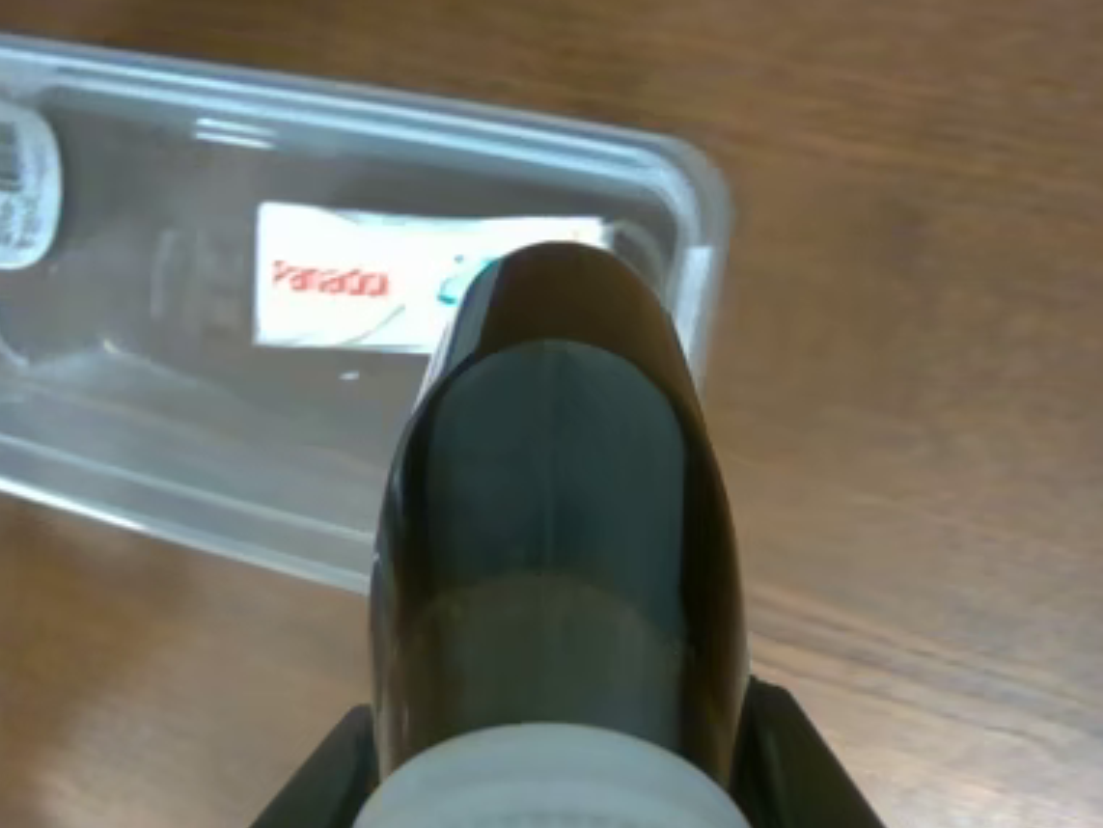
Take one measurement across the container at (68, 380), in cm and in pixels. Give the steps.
Real size: about 19.1 cm
Edges: (162, 536), (234, 70)
Size in pixels = sqrt((234 - 162)^2 + (536 - 70)^2) = 472 px
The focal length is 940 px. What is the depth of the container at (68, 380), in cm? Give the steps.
Depth = focal length * real size / size in pixels = 940 * 19.1 / 472 = 38.0 cm
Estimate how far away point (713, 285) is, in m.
0.325
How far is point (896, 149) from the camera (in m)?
0.306
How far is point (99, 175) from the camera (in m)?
0.382
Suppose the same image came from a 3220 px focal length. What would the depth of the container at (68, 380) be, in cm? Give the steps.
Depth = focal length * real size / size in pixels = 3220 * 19.1 / 472 = 130.3 cm
